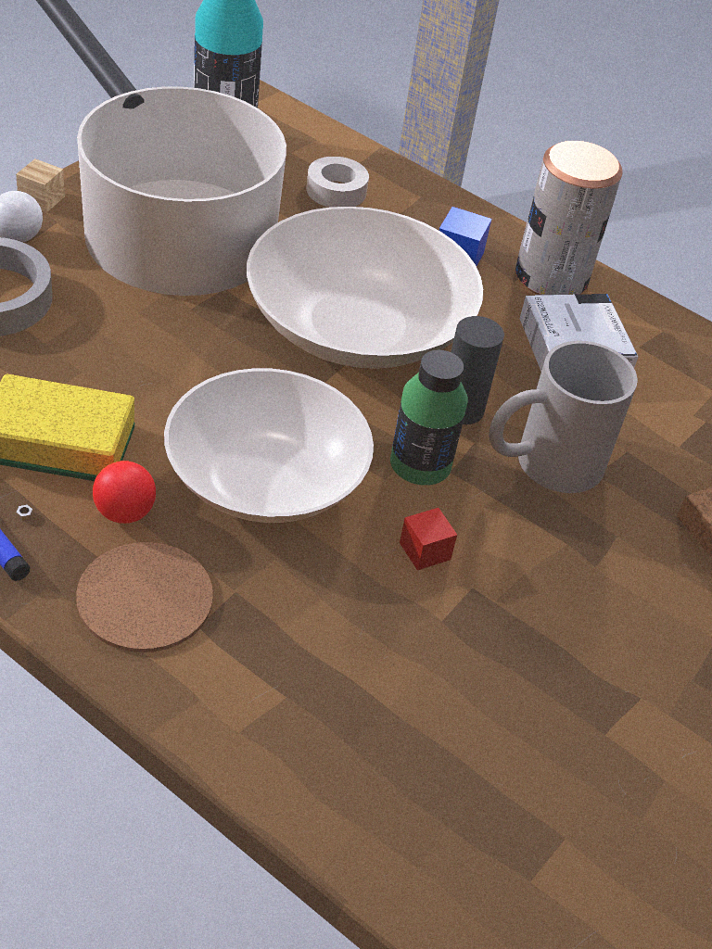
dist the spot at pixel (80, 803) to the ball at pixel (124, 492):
100.7 centimeters
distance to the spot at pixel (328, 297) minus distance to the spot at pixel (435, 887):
35.0 centimeters
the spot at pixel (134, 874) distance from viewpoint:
168.6 centimeters
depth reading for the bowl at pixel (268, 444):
95.8 centimeters
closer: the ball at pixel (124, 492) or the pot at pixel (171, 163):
the ball
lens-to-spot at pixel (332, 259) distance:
110.3 centimeters
